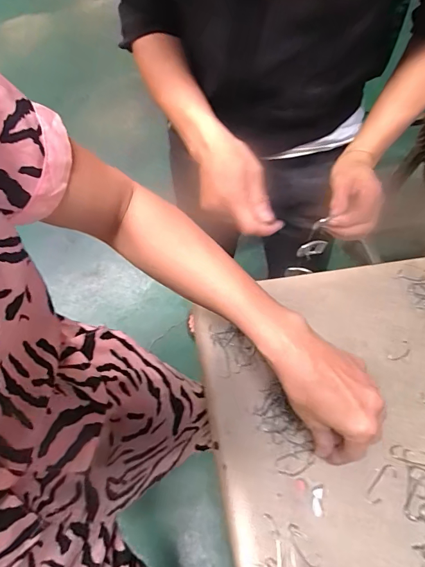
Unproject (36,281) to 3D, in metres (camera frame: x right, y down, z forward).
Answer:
(-0.166, -0.003, 0.350)

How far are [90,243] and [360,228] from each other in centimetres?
111.8

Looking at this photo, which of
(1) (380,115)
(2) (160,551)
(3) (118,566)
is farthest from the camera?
(2) (160,551)

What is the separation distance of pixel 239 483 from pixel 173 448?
0.717 feet

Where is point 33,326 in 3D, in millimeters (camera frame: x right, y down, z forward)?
(-168, 39, 354)

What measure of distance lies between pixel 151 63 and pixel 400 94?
31.9 centimetres

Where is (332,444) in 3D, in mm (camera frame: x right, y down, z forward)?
(107, 141, 353)

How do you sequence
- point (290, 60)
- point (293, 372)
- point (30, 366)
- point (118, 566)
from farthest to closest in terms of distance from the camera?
point (118, 566) > point (290, 60) > point (30, 366) > point (293, 372)

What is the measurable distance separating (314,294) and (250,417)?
0.559 ft

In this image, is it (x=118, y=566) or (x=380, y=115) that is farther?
(x=118, y=566)

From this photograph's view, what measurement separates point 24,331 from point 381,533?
37.7 cm

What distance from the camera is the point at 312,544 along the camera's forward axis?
36.7 centimetres

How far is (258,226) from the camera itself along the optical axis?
378 millimetres

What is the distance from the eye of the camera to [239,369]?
17.10 inches

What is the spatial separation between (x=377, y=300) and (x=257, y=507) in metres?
0.271

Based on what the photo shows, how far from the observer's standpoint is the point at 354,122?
54.3cm

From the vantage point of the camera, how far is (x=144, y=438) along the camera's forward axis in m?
0.517

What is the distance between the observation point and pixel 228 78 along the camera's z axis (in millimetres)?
419

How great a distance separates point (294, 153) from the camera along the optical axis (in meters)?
0.531

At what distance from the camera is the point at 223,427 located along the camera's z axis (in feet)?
1.341

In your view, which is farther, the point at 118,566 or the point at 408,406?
the point at 118,566

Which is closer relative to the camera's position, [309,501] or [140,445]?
[309,501]

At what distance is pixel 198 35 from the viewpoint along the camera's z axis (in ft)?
1.281
